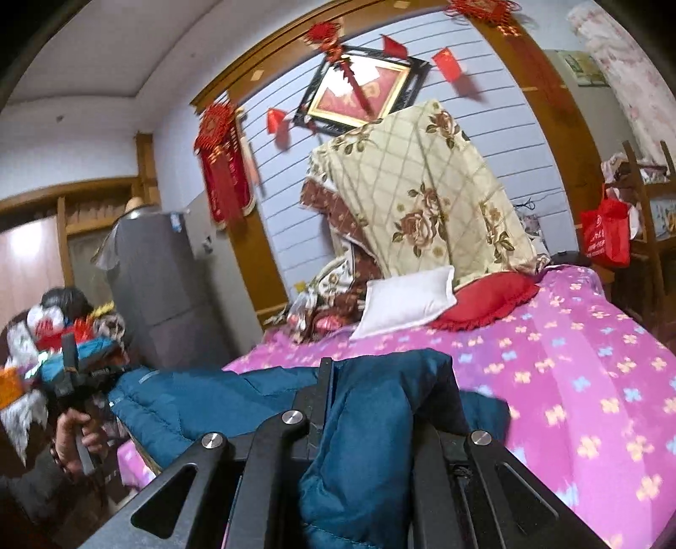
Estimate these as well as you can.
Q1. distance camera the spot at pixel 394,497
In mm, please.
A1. Somewhere near 54 millimetres.

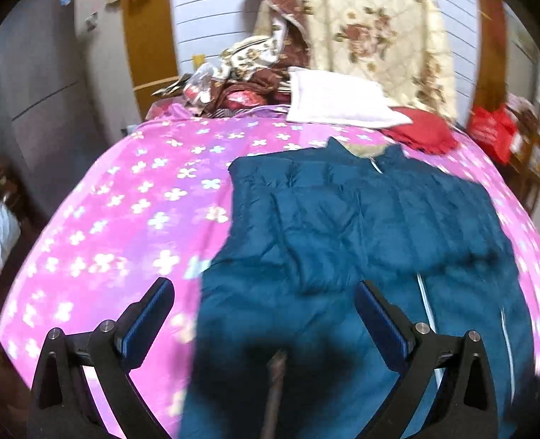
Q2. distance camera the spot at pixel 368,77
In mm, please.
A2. Somewhere near 765 millimetres.

